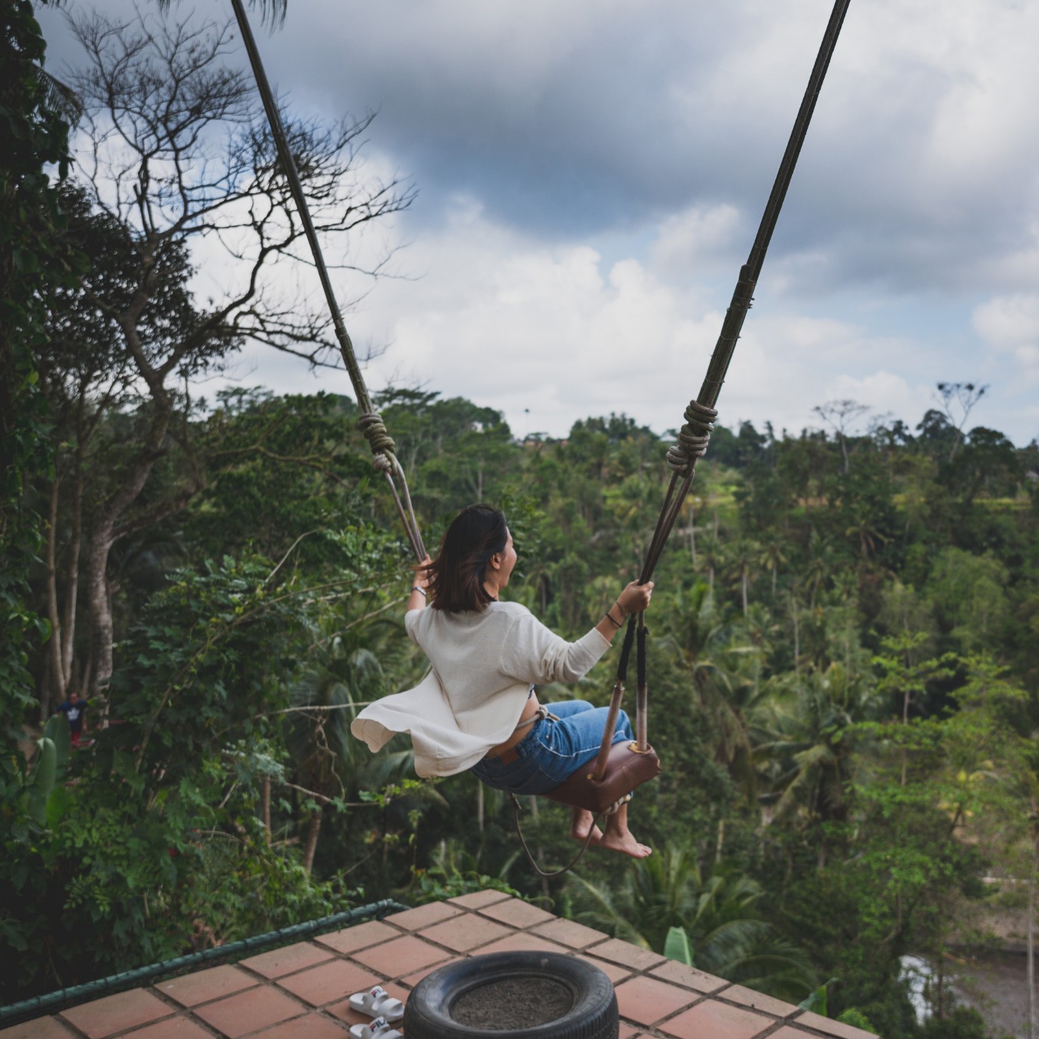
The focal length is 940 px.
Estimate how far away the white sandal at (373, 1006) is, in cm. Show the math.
Edges: (349, 996), (403, 1017)
Physical span ≈ 17.8 cm
Apparent span = √((403 - 349)² + (1017 - 996)²) = 58 px
Depth = focal length × physical span / apparent span = 940 × 17.8 / 58 = 288.5 cm
